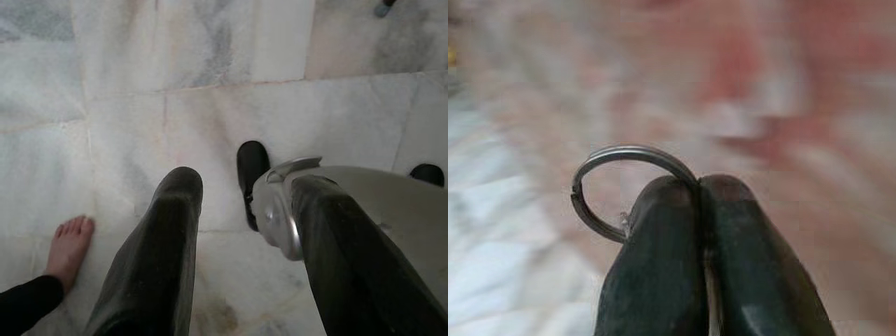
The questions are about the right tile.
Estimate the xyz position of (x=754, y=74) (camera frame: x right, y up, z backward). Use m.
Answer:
(0.037, 0.042, -0.170)

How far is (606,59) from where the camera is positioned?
10.53 inches

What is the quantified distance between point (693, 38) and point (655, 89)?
5.8 cm

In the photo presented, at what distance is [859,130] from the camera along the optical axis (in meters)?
0.145

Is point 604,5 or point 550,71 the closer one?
point 604,5

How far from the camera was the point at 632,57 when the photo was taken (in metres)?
0.240

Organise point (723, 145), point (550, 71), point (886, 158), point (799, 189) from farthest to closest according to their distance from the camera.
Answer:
point (550, 71) > point (723, 145) > point (799, 189) > point (886, 158)

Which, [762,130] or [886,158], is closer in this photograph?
[886,158]

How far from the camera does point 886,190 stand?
0.492ft

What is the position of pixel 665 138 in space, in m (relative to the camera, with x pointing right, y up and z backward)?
(-0.005, 0.021, -0.263)

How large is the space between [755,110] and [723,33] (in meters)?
0.039

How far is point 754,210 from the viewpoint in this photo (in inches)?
2.86

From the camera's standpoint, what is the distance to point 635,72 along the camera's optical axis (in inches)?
9.69

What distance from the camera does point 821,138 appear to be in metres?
0.161

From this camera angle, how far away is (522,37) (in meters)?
0.375

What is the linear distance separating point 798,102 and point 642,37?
0.105 meters

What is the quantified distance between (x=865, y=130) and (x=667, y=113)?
129 millimetres

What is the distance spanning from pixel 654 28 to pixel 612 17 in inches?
1.59

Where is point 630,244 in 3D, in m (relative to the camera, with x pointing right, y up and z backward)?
(-0.007, -0.013, -0.065)

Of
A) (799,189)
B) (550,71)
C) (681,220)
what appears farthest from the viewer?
(550,71)

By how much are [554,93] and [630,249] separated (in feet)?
1.175

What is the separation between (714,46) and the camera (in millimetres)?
180
